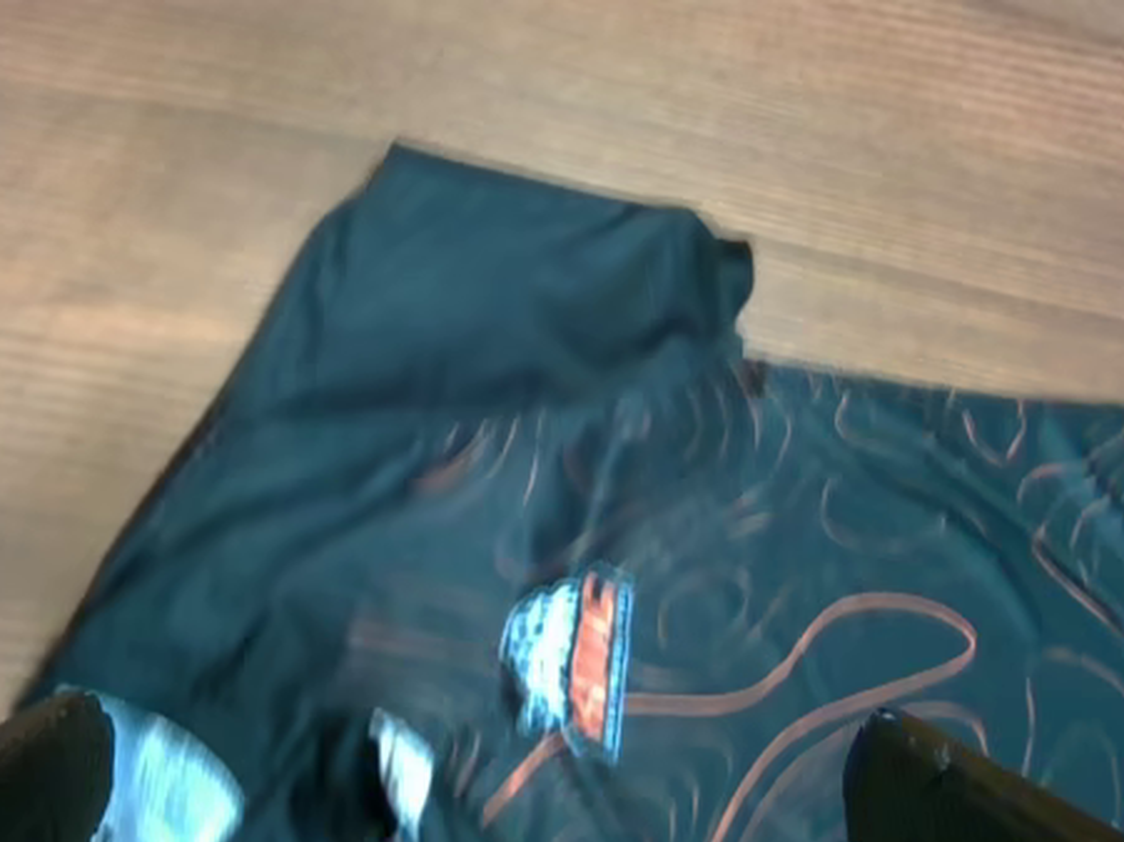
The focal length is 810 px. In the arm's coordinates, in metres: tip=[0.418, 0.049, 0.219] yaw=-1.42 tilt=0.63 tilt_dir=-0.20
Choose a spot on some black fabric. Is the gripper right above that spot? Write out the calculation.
Black fabric: pixel (985, 561)
Where the gripper would land: (343, 609)
Offset right in the image ≈ 0.302 m
Offset up in the image ≈ 0.020 m
Image right, in the arm's axes = (cos(yaw), sin(yaw)) = (cos(-1.42), sin(-1.42)) = (0.150, -0.989)
Image up, in the arm's axes = (-sin(yaw), cos(yaw)) = (0.989, 0.150)
Move = offset right · image right + offset up · image up = 0.302 · (0.150, -0.989) + 0.020 · (0.989, 0.150) = (0.065, -0.296) m
Goal = tip + move = (0.418, 0.049) + (0.065, -0.296) = (0.483, -0.247) m
Distance to move = √(0.065² + (-0.296)²) = 0.303 m
Lined up (within 0.02 m)? 0.303 ≥ 0.02, so no
